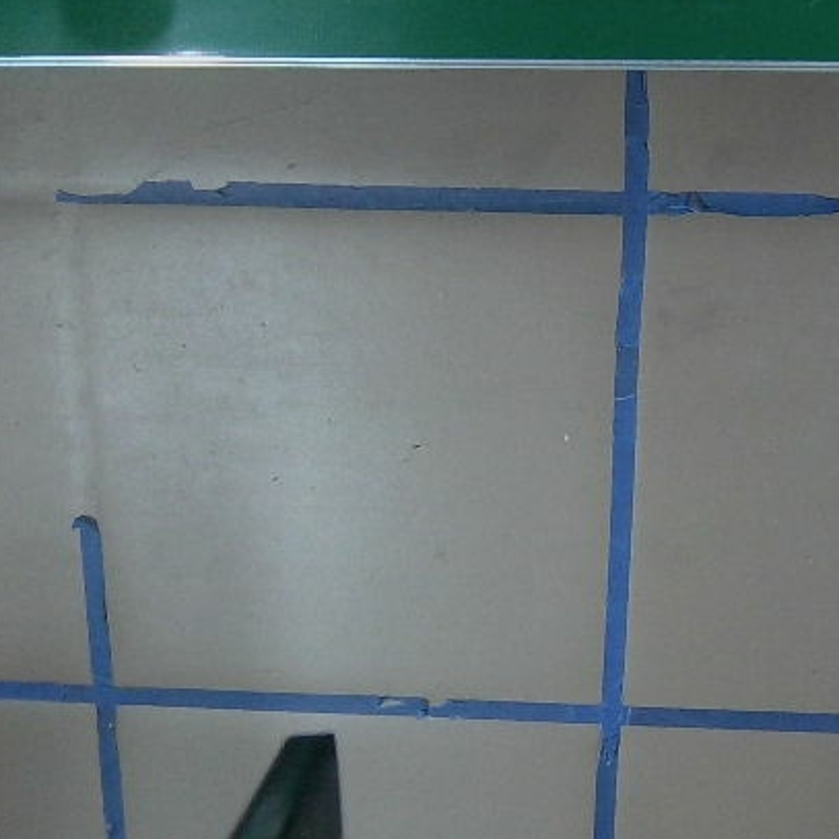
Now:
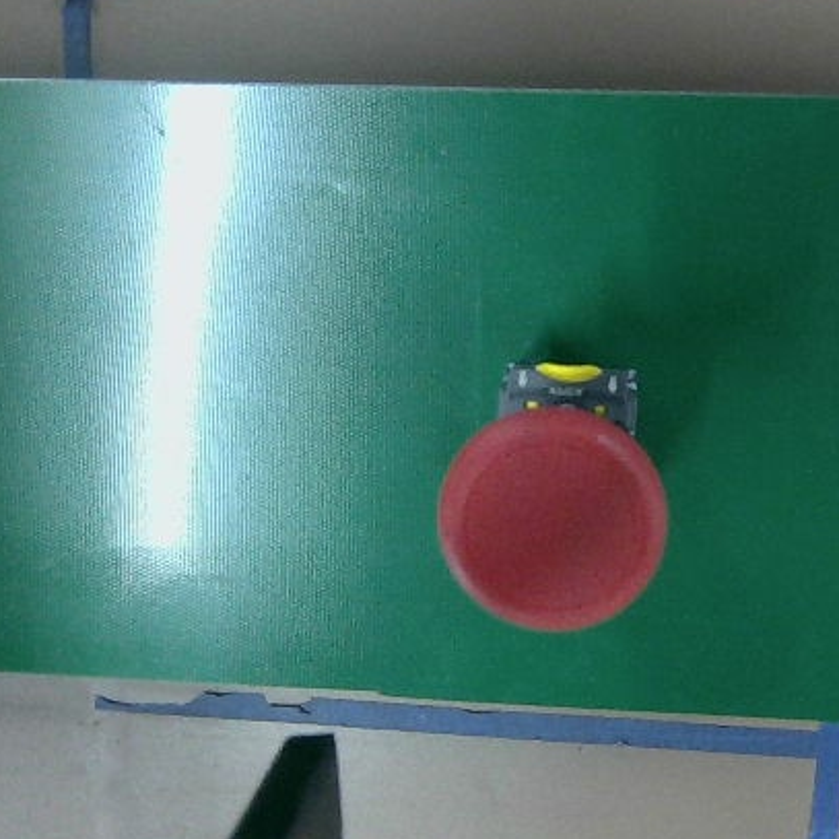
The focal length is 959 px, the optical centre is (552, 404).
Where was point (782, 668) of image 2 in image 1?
[555, 22]
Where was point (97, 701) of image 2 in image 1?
[58, 195]
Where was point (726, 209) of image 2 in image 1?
out of view
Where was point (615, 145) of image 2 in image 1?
out of view
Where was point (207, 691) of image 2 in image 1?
[147, 181]
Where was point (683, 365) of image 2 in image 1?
out of view
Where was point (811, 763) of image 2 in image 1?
[621, 221]
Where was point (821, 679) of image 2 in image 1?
[583, 28]
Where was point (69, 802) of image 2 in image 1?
[38, 286]
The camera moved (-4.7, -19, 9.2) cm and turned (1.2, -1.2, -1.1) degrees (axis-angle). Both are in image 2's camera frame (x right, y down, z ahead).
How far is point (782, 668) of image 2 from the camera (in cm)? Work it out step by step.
In image 1: (555, 22)
Lens distortion: small
Without the rotation = (555, 22) rotated by (-1.2, 1.2, 1.1) degrees = (582, 45)
Shift in y = 45 - 668 = -623 px
Pixels from centre = 45 - 404 = -359 px
Depth = (focal length * move down - pixels from centre * move ahead) / shift = (959 * (-19) - (-359) * 9.2) / (-623) = (-18221 - (-3302.8)) / (-623) = -14918.2 / (-623) = 23.9 cm
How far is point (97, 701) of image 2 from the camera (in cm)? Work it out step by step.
In image 1: (58, 195)
Lens distortion: small
Without the rotation = (58, 195) rotated by (-1.2, 1.2, 1.1) degrees = (89, 209)
Shift in y = 209 - 701 = -492 px
Pixels from centre = 209 - 404 = -195 px
Depth = (focal length * move down - pixels from centre * move ahead) / shift = (959 * (-19) - (-195) * 9.2) / (-492) = (-18221 - (-1794)) / (-492) = -16427 / (-492) = 33.4 cm
